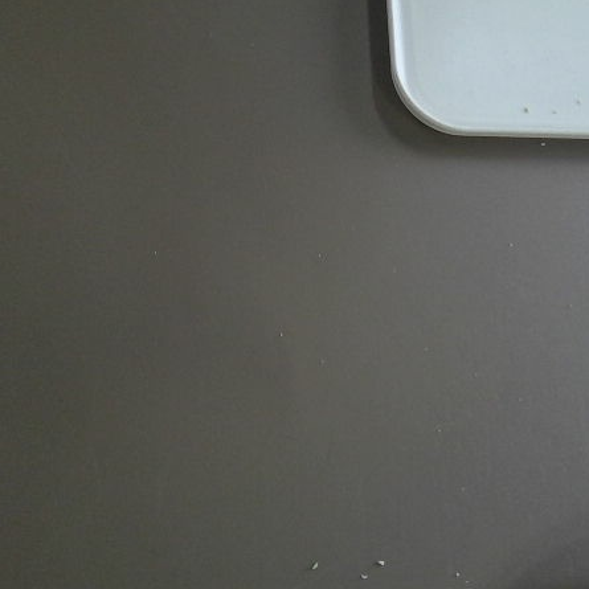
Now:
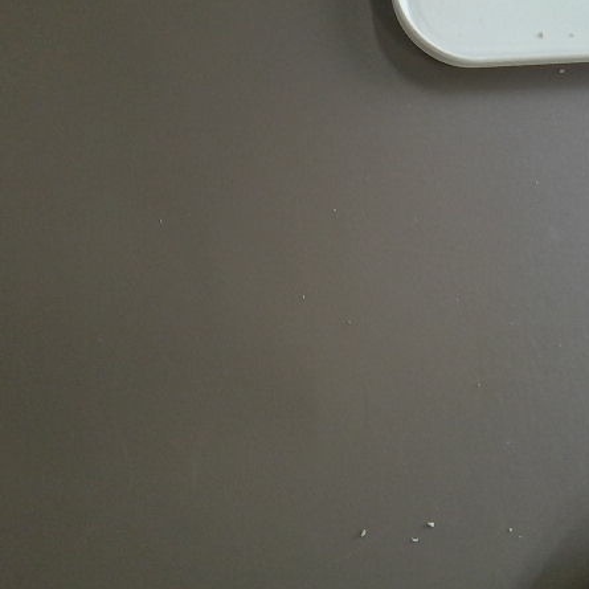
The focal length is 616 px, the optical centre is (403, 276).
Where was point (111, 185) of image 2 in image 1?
[114, 216]
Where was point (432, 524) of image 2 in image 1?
[382, 563]
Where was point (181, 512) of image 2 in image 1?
[145, 530]
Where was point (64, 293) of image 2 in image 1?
[58, 312]
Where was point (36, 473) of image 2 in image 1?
[12, 480]
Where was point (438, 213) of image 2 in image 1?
[416, 266]
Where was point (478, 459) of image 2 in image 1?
[433, 503]
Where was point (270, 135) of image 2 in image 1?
[266, 182]
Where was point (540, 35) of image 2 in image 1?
[525, 109]
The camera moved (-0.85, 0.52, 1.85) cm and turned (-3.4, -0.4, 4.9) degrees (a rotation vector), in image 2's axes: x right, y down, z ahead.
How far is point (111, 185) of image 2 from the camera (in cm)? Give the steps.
Same point in image 1: (114, 216)
Lens distortion: small
Corrected for the turn = (114, 216) rotated by (3.4, 0.4, -4.9) degrees = (112, 204)
Disparity in y = 204 - 185 = 19 px
Pixels from centre = 204 - 276 = -72 px
Depth = (focal length * move down - pixels from centre * move ahead) / disparity = (616 * 0.52 - (-72) * 1.85) / 19 = (320.32 - (-133.2)) / 19 = 453.52 / 19 = 23.9 cm
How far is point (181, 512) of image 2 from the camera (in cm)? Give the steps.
Same point in image 1: (145, 530)
Lens distortion: small
Corrected for the turn = (145, 530) rotated by (3.4, 0.4, -4.9) degrees = (176, 508)
Disparity in x = 176 - 181 = -5 px, too small to triangulate
Depth by eye ≈ 23.2 cm
